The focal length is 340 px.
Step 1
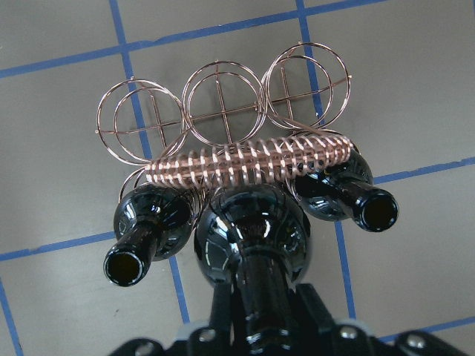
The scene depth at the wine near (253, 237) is 18.2 centimetres.
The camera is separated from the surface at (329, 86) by 46.0 centimetres.
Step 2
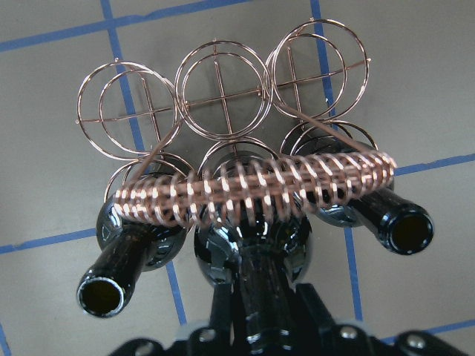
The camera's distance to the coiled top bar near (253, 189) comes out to 10.6 centimetres.
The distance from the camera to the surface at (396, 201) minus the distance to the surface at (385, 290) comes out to -27.7 centimetres.
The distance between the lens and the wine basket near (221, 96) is 41.1 centimetres.
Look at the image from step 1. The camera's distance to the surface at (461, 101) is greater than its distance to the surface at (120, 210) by 15.8 centimetres.
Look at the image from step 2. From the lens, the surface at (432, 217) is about 45.1 centimetres away.
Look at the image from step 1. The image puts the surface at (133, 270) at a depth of 21.9 centimetres.
